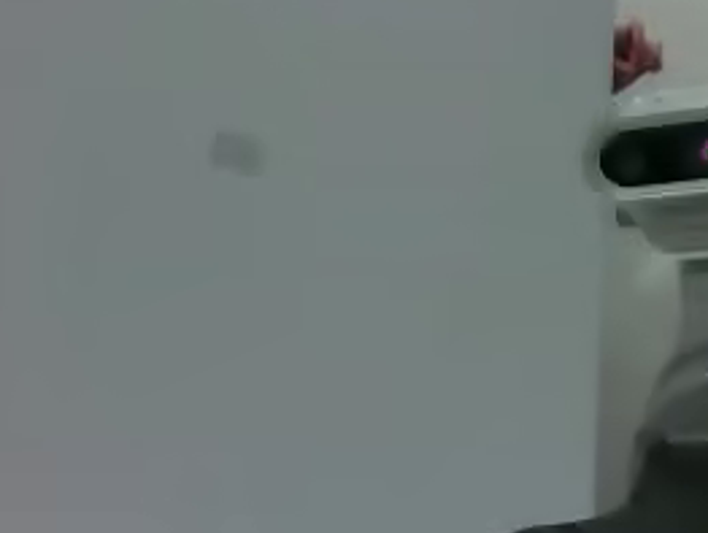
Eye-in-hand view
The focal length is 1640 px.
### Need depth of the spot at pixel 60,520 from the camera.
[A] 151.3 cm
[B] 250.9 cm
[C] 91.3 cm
C

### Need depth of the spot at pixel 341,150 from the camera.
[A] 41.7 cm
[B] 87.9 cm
B

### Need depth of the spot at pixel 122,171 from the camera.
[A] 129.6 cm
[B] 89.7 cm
B

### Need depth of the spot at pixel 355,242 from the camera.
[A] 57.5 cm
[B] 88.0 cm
B

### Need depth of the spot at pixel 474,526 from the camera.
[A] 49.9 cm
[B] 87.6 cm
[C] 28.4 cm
B

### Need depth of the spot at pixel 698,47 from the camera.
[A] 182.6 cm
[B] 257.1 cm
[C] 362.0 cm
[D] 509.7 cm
A

